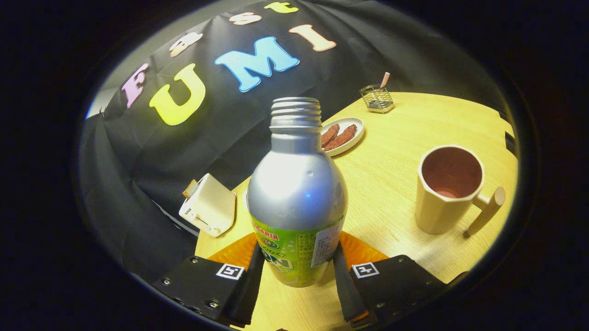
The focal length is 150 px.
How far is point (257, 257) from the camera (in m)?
0.094
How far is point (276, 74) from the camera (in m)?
0.571
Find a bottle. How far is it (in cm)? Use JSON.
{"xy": [297, 191], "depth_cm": 7.3}
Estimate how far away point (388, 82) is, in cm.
69.6
